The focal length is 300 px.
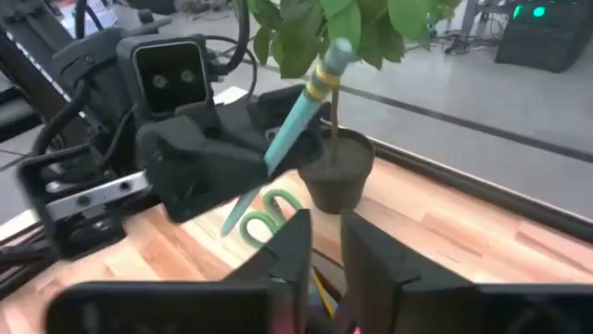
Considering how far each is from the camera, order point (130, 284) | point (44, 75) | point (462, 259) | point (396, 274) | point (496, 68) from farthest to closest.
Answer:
point (496, 68), point (462, 259), point (44, 75), point (396, 274), point (130, 284)

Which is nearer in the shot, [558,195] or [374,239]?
[374,239]

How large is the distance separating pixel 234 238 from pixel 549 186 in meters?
1.791

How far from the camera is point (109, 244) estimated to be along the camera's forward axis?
0.173 meters

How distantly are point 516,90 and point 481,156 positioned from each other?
844 millimetres

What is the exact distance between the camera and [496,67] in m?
2.479

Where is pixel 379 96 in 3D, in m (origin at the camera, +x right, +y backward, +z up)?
(0.655, -2.411, 0.584)

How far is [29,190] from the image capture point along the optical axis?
0.146 meters

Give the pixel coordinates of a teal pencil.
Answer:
(301,113)

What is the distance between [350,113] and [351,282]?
2279 mm

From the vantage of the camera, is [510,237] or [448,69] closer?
[510,237]

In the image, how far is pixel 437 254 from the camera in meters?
0.420

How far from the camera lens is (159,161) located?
0.162m

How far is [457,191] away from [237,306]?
1.746ft

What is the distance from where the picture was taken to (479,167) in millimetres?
1727

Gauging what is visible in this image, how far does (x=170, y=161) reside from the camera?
16.1cm

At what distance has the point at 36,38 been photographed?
0.875 ft

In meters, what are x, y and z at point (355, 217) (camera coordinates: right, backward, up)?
(0.019, -0.097, -0.016)
